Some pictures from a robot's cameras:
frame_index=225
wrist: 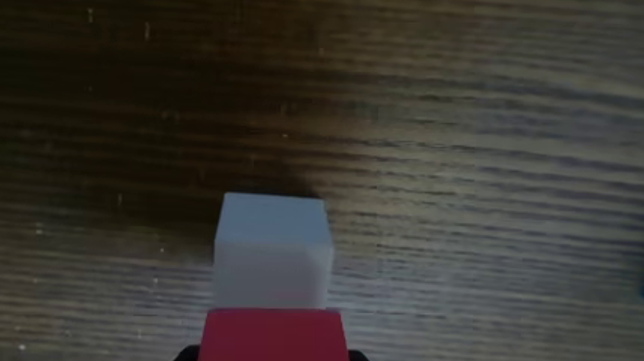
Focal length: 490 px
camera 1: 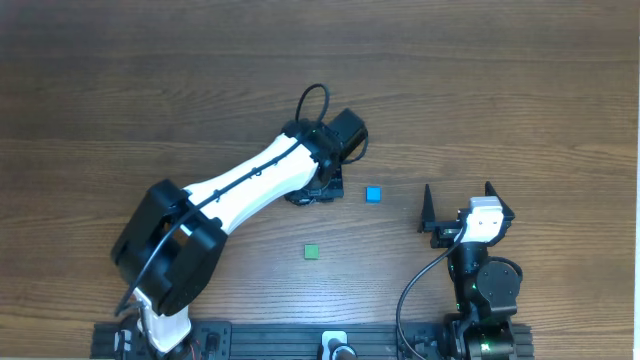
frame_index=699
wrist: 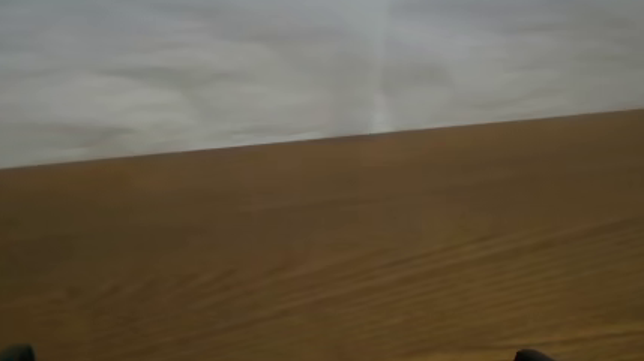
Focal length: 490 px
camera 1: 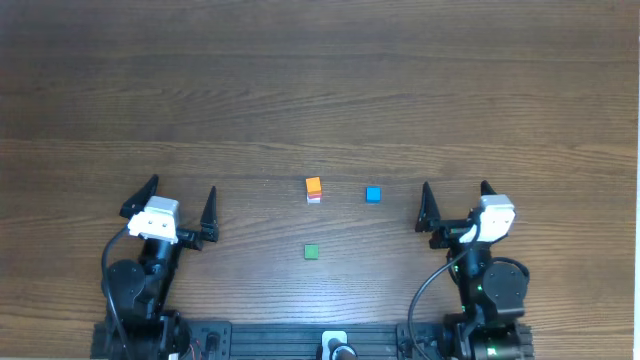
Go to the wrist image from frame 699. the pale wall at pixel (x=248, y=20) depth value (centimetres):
58
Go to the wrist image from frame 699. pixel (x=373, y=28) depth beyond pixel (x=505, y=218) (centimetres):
13
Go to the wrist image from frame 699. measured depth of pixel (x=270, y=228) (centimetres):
47
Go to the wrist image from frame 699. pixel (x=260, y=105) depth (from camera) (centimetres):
63
